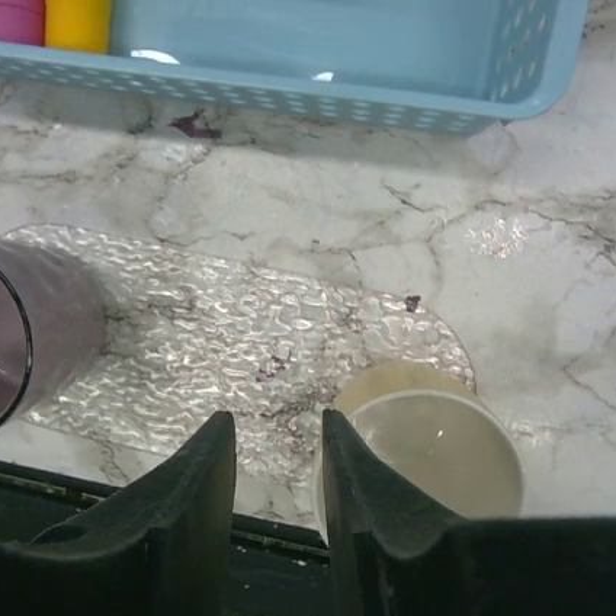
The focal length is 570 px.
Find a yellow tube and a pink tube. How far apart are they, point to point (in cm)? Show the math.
Yellow tube: at (74, 21), depth ~ 26.7 cm
Pink tube: at (21, 23), depth ~ 26.5 cm
Gap across the image ~ 2.5 cm
Depth gap = 26.7 - 26.5 = 0.2 cm
Total distance = sqrt(gap across the image**2 + depth gap**2) = sqrt(2.5**2 + 0.2**2) = 2.5 cm
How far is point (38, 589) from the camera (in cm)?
4.5
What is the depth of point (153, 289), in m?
0.314
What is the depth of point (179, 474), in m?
0.100
